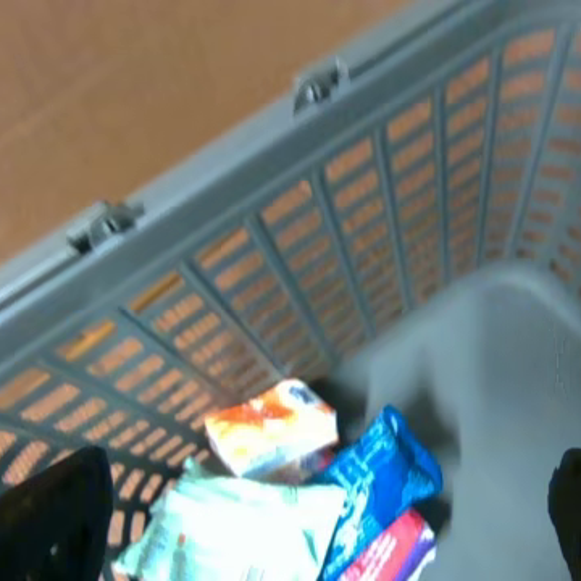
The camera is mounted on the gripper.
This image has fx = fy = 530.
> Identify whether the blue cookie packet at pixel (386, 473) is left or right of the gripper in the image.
To reach the blue cookie packet at pixel (386, 473), the hand has to go right.
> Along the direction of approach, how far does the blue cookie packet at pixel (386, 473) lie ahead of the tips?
For the fingertips to be even with the blue cookie packet at pixel (386, 473), the arm must advance 16.2 cm.
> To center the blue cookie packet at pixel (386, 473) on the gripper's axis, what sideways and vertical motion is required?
The in-plane displacement from the gripper axis to the blue cookie packet at pixel (386, 473) amounts to 3.4 cm to the right and 16.2 cm down.
